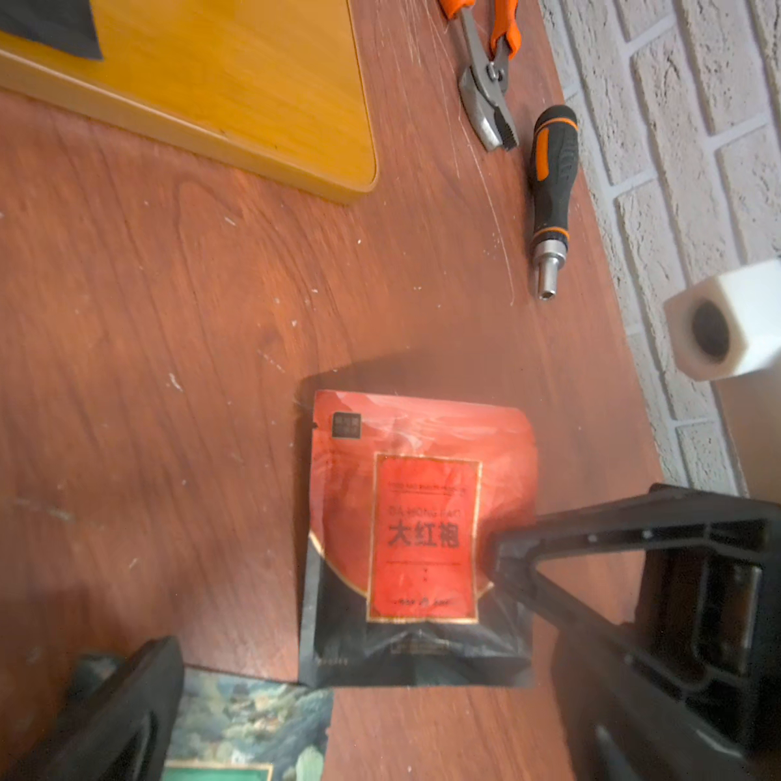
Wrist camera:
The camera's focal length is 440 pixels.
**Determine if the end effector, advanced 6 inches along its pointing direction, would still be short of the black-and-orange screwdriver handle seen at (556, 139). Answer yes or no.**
yes

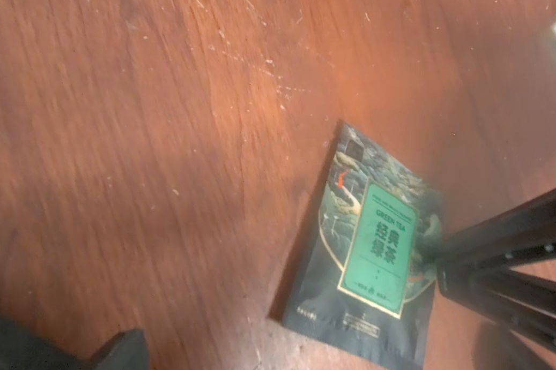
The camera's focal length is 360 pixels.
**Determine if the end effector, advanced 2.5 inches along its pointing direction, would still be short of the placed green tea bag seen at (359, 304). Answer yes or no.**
no

